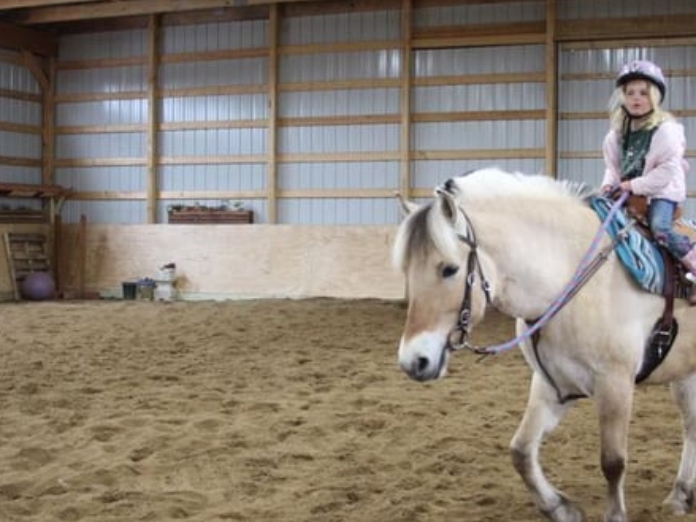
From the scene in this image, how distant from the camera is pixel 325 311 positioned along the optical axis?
1170cm

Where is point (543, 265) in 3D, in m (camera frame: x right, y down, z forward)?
(0.71, 0.02, 2.82)

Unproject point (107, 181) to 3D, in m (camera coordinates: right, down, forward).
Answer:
(-4.84, -1.60, 16.65)

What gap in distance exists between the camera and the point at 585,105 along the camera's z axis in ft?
42.7

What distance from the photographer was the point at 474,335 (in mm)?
8738

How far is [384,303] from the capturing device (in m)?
12.9

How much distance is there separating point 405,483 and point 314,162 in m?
11.4

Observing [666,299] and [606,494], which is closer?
[666,299]

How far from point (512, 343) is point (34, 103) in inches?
639

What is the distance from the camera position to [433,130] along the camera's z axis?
14010 mm

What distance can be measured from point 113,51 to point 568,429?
568 inches

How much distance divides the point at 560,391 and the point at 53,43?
54.1ft

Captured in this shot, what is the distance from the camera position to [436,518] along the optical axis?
3325 mm

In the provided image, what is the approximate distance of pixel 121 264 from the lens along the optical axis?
52.3 ft

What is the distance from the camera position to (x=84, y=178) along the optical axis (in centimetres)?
1688

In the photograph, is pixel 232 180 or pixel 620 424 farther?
pixel 232 180

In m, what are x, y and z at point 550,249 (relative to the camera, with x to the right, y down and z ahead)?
(0.75, -0.04, 2.85)

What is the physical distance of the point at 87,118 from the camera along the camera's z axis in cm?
1689

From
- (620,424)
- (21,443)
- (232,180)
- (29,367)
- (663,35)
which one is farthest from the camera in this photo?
(232,180)

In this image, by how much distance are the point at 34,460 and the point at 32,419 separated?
96 cm

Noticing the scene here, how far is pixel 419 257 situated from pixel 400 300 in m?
11.0

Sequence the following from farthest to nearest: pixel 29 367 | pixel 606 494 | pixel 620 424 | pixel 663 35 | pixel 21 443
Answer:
pixel 663 35 → pixel 29 367 → pixel 21 443 → pixel 606 494 → pixel 620 424

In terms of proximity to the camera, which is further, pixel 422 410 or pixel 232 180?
pixel 232 180
